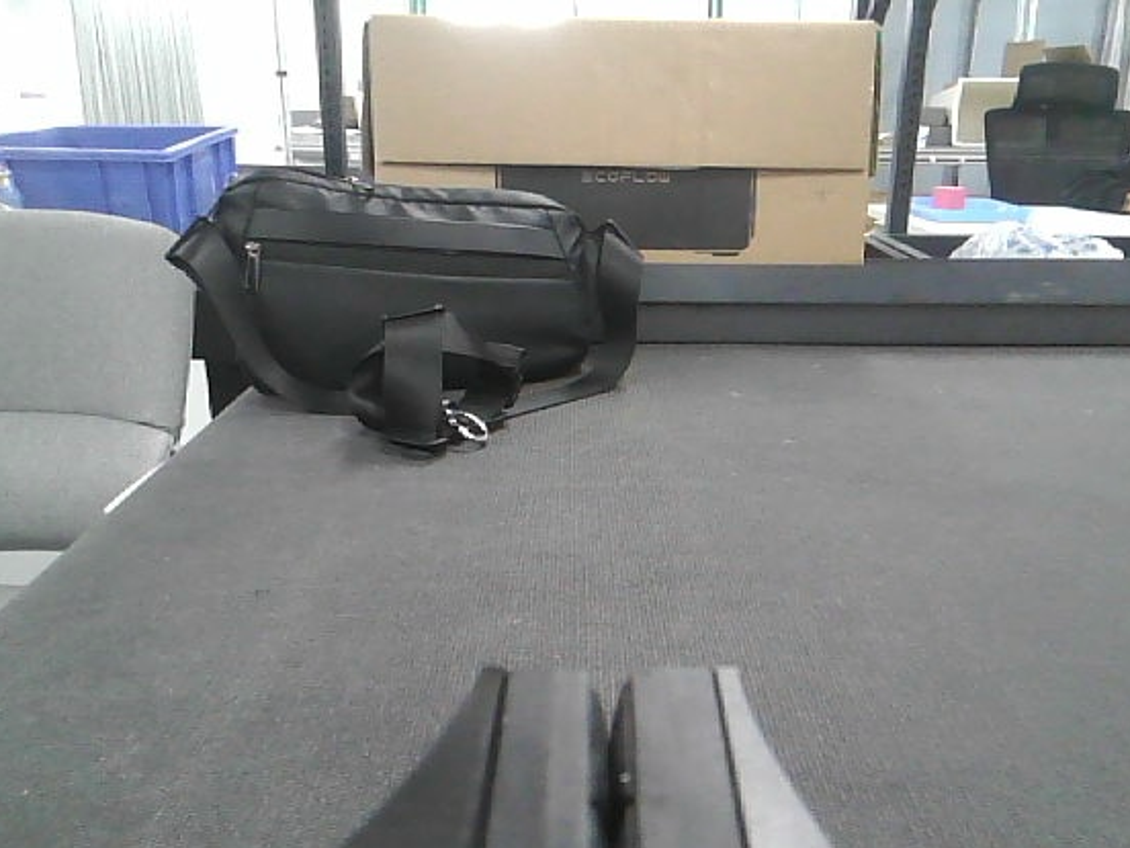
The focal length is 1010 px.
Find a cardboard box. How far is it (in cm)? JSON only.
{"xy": [707, 134], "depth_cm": 91.4}
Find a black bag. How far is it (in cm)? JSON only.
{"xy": [371, 302], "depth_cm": 77.9}
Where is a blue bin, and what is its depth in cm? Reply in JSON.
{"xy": [160, 175], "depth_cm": 146.9}
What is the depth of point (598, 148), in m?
0.915
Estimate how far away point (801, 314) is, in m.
0.943
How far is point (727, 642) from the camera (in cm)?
44.1
